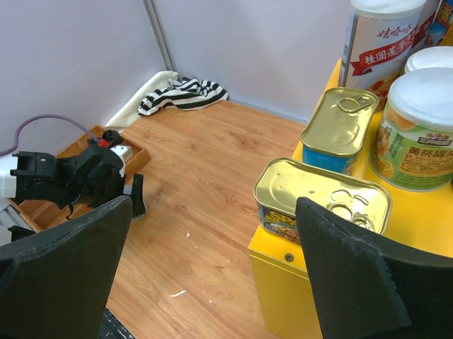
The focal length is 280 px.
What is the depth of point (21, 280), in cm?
7.0
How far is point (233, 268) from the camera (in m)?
0.59
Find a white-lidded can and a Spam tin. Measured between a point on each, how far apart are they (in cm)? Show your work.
White-lidded can: at (439, 56), depth ≈ 26.7 cm
Spam tin: at (333, 138), depth ≈ 25.6 cm
Offset in the image plane ≈ 13.7 cm
Depth offset = 26.7 − 25.6 = 1.1 cm
Total distance = √(offset in the image plane² + depth offset²) = √(13.7² + 1.1²) = 13.7 cm
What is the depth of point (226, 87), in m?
1.01
